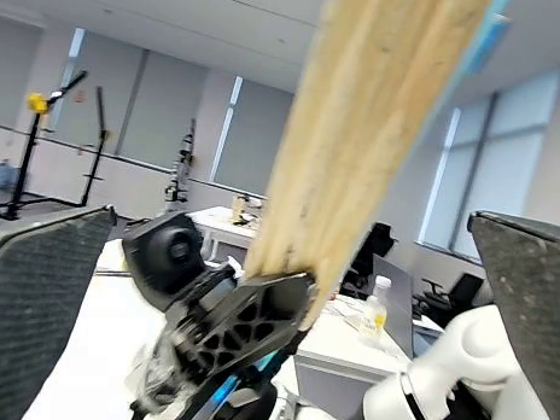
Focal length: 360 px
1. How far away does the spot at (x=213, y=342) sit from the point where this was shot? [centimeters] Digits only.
17
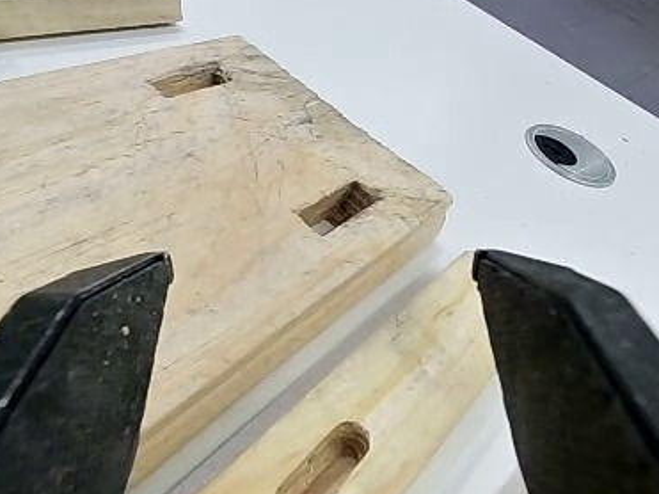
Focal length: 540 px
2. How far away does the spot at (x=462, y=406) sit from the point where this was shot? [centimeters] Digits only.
16
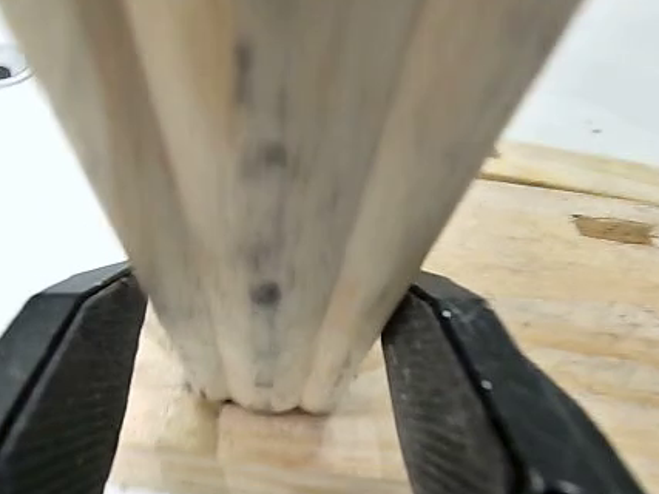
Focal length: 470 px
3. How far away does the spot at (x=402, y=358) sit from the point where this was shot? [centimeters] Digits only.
8
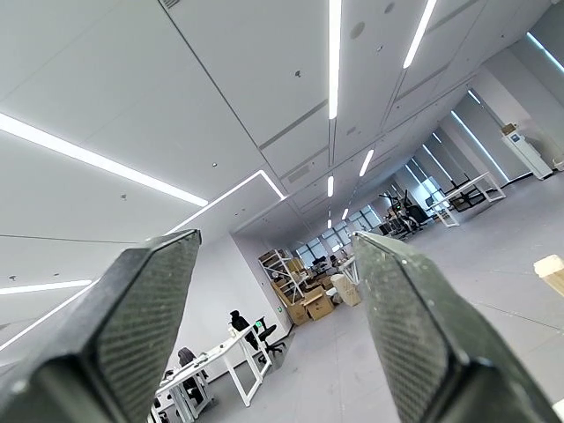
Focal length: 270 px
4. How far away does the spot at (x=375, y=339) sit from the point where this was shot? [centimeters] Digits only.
8
